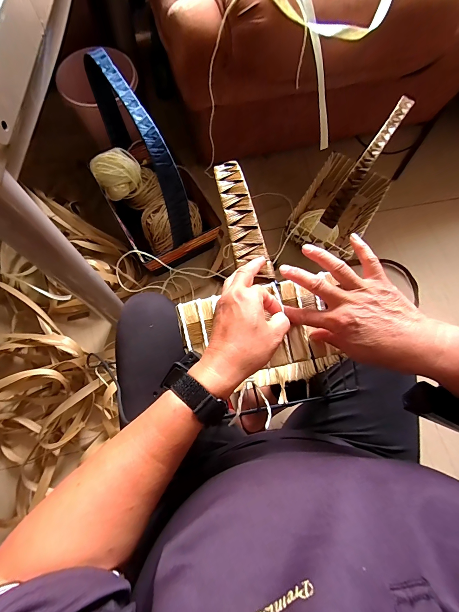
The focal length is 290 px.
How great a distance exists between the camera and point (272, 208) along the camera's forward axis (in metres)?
1.406

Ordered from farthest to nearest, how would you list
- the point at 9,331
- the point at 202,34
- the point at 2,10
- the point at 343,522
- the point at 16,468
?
the point at 9,331 → the point at 16,468 → the point at 202,34 → the point at 2,10 → the point at 343,522

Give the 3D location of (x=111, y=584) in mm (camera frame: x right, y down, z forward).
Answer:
(-81, 191, 193)

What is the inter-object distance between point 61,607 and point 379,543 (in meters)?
0.207

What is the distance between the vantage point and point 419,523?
207mm

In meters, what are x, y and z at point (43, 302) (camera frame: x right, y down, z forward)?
(-0.590, -0.011, 0.909)

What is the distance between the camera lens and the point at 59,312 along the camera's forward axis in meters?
0.924

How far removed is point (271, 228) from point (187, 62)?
0.830 meters

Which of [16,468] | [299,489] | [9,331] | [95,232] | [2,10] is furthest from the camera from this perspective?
[95,232]

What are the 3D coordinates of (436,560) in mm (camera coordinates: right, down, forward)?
(136, 167, 188)

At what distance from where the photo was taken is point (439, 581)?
0.590 ft

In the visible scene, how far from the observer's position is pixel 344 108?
118.0 centimetres

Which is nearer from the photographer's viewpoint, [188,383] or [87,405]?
[188,383]

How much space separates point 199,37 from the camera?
686 millimetres

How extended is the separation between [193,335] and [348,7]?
33.71 inches

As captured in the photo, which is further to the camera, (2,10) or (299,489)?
(2,10)

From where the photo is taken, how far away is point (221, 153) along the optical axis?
4.109 ft

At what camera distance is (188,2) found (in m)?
0.687

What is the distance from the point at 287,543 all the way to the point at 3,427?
89.8 cm

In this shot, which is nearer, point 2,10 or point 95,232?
point 2,10

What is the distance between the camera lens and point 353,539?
0.197 m

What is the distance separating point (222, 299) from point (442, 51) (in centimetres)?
109.1

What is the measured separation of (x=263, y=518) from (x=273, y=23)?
2.955 ft
